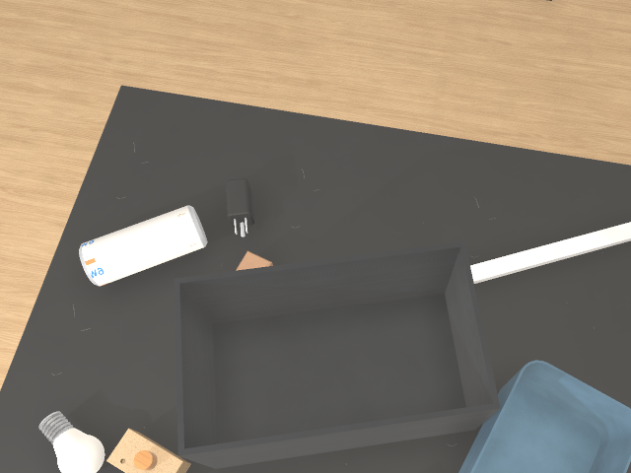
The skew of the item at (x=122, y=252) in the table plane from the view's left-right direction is 21 deg.
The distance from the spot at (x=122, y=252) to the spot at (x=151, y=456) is 22.7 centimetres.
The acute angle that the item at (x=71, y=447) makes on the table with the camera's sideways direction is 45 deg.
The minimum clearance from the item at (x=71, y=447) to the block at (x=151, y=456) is 0.9 centimetres.
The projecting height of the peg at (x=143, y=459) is 1.7 centimetres.
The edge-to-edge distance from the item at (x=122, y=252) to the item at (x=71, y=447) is 14.1 centimetres.
